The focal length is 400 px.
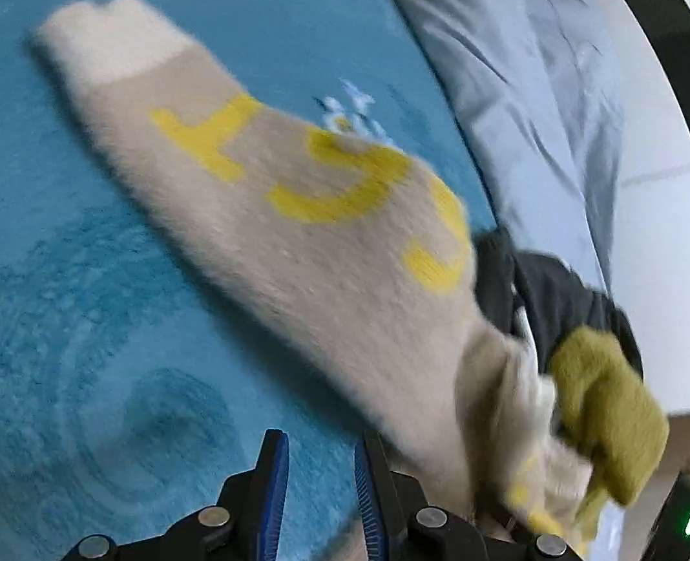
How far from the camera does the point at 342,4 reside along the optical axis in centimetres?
31.9

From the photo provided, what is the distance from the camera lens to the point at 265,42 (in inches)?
9.00

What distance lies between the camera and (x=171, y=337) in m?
0.146

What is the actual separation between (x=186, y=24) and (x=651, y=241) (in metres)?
1.549

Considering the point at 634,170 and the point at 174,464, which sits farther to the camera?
the point at 634,170

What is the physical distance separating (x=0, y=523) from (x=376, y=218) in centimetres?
19.2

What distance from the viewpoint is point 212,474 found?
0.143m

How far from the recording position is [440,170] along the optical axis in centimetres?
37.3

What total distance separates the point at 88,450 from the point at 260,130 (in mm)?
156

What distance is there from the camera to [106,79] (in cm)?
13.4

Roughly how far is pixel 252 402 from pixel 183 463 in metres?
0.042

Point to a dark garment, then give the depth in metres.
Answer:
(556, 283), 0.428 metres

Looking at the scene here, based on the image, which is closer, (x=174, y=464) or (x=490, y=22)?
(x=174, y=464)

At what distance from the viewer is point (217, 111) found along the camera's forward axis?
0.561 ft

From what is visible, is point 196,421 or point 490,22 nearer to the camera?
point 196,421

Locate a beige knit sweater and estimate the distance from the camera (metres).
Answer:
(283, 204), 0.171 metres

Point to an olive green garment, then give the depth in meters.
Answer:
(607,411), 0.352 meters

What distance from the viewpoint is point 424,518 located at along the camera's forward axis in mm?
71

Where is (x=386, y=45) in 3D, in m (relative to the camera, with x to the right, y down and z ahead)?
(0.046, -0.245, 0.363)

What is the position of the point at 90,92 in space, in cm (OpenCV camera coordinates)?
(-10.4, -8.4, 13.0)
